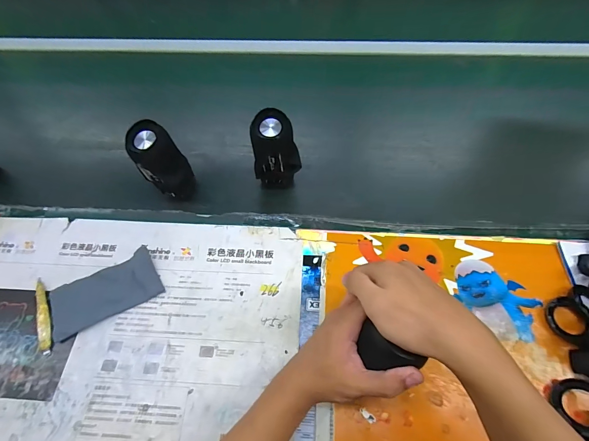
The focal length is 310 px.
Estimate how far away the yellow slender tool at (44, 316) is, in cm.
46.1
